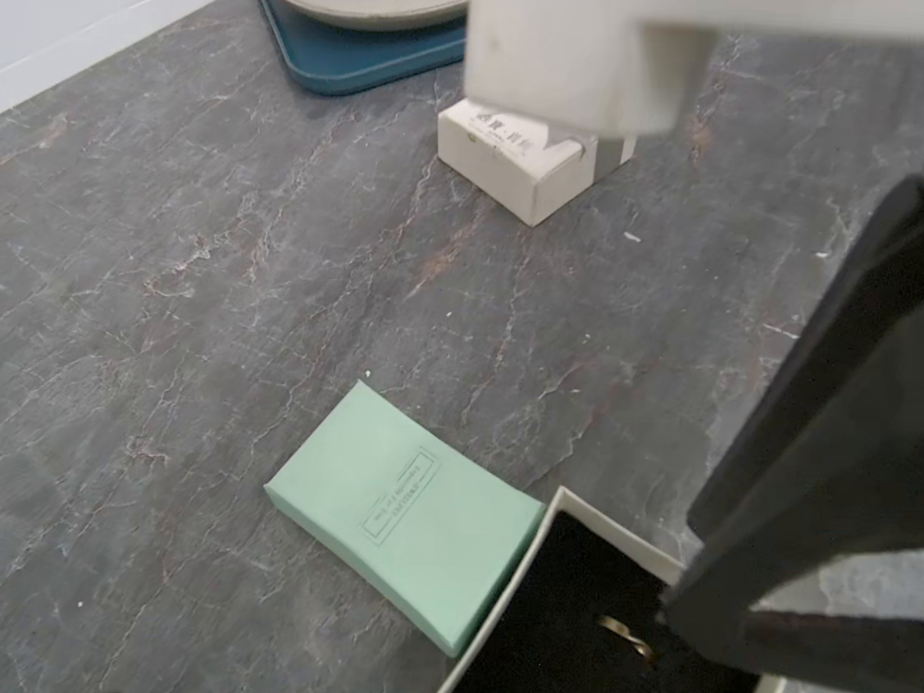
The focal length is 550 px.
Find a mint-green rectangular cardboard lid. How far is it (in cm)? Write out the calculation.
Location: (427, 524)
Endpoints: (318, 427), (502, 586)
Span in pixels = √((502 − 318)² + (586 − 427)²) = 243 px
True span ≈ 8.0 cm
Depth = focal length × true span ÷ span in pixels = 550 × 8.0 ÷ 243 = 18.1 cm
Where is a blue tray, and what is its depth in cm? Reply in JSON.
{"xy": [334, 59], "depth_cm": 35.8}
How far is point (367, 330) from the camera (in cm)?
25.6
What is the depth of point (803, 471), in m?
0.080
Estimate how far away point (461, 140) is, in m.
0.291
